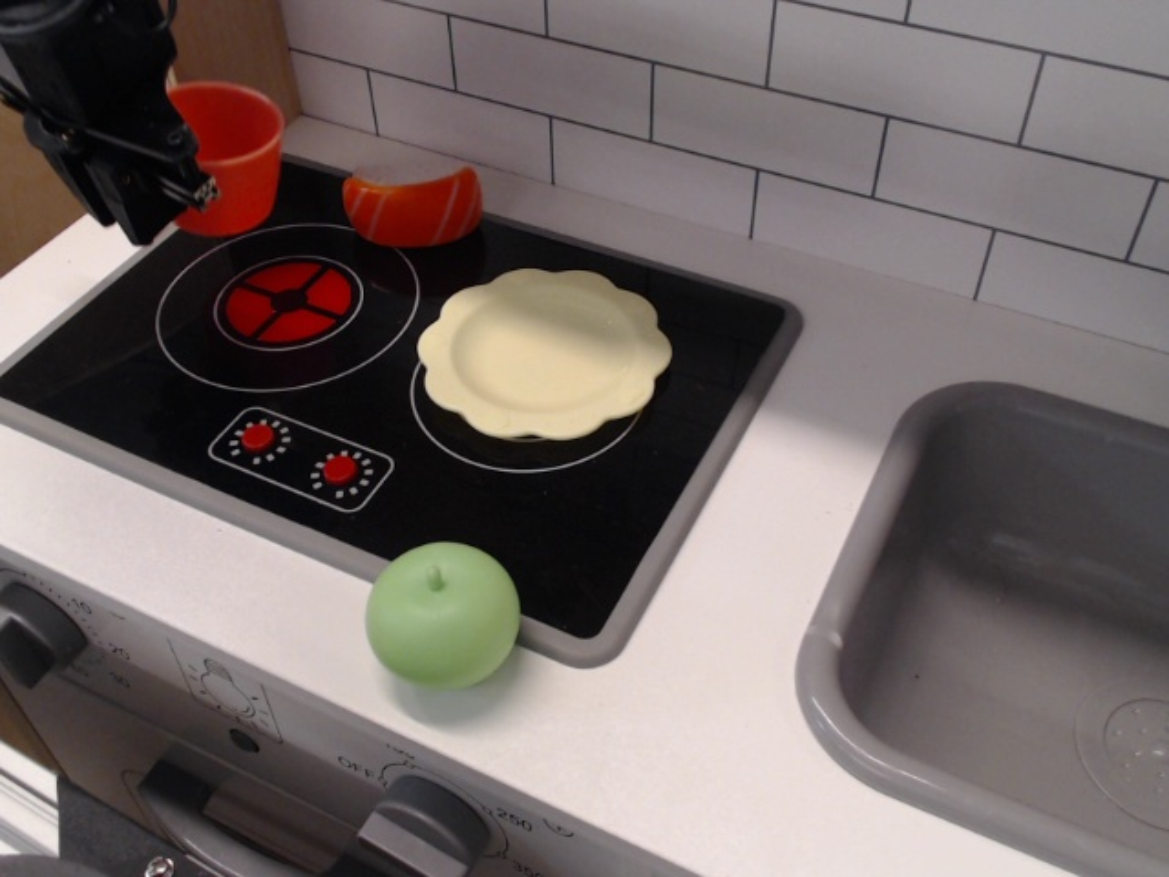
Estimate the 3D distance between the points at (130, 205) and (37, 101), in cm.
4.4
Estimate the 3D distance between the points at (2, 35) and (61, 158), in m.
0.070
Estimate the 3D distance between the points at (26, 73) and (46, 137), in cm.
3.5
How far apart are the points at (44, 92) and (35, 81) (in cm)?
0.4
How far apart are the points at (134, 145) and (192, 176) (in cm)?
2.1
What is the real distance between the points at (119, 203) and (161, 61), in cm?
5.3
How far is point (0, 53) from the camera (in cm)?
40.0
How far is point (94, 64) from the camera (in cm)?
36.7
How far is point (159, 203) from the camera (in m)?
0.425
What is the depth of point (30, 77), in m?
0.371
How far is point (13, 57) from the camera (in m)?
0.365
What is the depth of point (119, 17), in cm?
36.7
